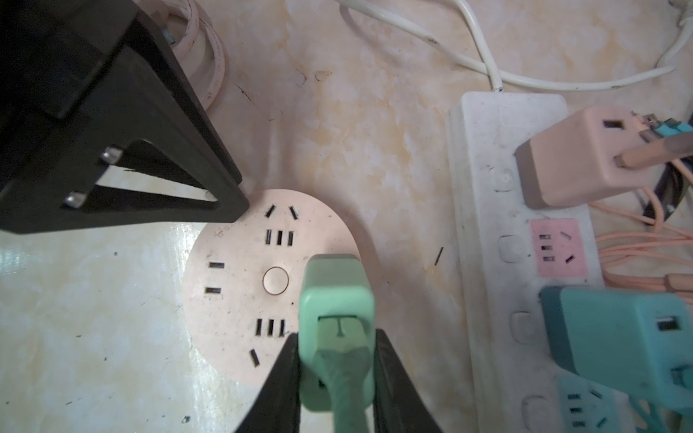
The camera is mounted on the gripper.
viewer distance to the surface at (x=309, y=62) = 20 cm
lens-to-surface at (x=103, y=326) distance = 15 cm
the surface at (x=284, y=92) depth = 19 cm
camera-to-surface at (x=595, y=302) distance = 12 cm
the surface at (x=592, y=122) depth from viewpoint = 12 cm
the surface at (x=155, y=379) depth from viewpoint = 15 cm
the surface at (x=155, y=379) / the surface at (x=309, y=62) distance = 23 cm
